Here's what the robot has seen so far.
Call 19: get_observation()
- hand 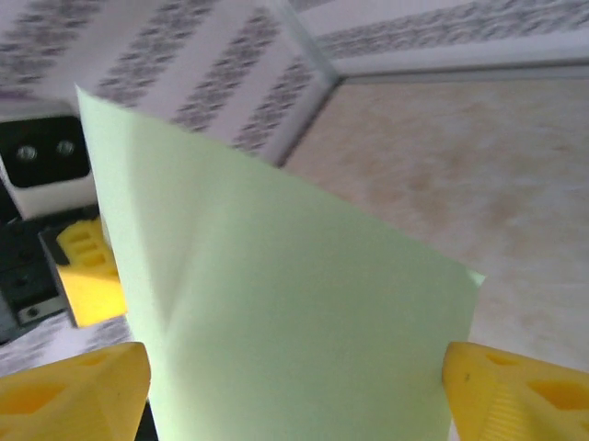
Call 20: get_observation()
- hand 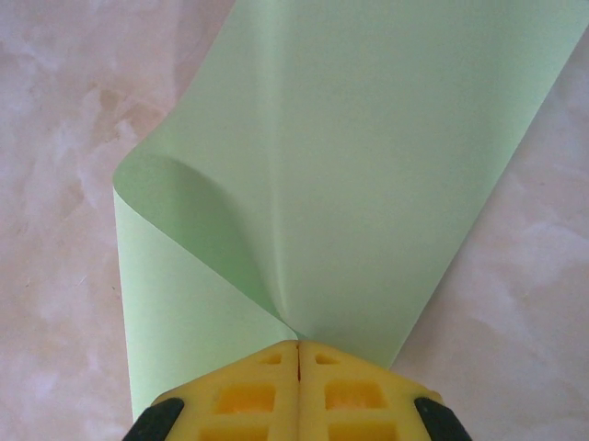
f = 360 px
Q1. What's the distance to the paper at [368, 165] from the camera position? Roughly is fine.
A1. It's roughly 10 cm from the lens.

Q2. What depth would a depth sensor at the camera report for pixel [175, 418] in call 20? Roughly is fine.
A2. Maybe 6 cm.

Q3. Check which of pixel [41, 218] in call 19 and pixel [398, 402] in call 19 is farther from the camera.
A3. It would be pixel [41, 218] in call 19.

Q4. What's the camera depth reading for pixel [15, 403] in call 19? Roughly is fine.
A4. 7 cm, roughly.

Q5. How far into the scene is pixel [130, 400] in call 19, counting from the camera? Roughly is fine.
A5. It's roughly 8 cm from the lens.

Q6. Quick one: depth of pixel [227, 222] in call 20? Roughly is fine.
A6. Maybe 11 cm.

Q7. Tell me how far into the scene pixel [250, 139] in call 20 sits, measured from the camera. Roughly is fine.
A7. It's 11 cm away.

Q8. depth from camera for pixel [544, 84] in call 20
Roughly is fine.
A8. Depth: 9 cm.

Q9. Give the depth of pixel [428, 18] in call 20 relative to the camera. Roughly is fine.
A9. It's about 10 cm away.

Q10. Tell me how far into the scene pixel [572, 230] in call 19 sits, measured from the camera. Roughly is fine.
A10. Its depth is about 39 cm.

